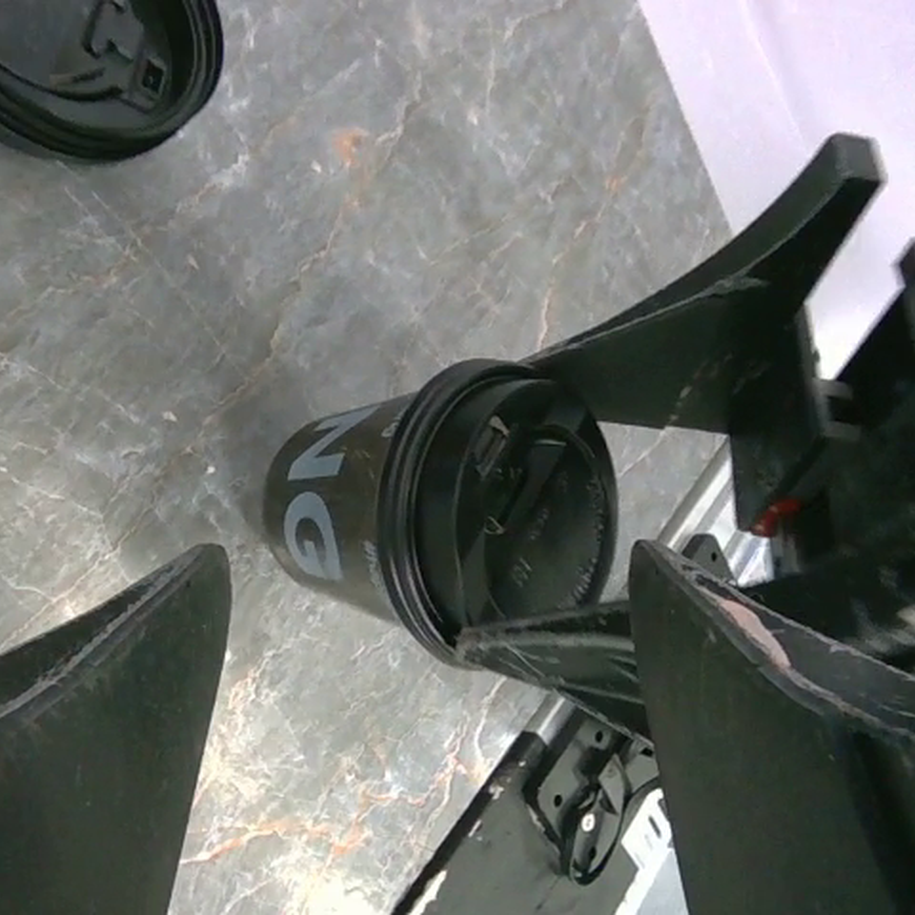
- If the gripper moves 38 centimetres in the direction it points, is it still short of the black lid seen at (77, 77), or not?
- no
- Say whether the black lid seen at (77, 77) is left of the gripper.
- yes
